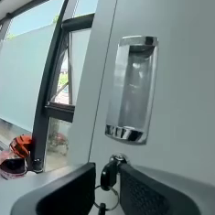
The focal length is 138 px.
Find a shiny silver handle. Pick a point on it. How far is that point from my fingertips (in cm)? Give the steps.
Where the fingertips would meet: pixel (101, 162), depth ≈ 10.7 cm
Shiny silver handle: pixel (132, 91), depth ≈ 12.9 cm
Forward = object depth − fingertip depth = 12.9 − 10.7 = 2.2 cm
Right of the fingertips ≈ 2.8 cm
Down from the fingertips ≈ -5.9 cm
Distance = √(forward² + right² + down²) = √(2.2² + 2.8² + (-5.9)²) = 6.9 cm
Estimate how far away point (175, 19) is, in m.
0.12
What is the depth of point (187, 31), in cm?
11.4
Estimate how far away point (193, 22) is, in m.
0.11
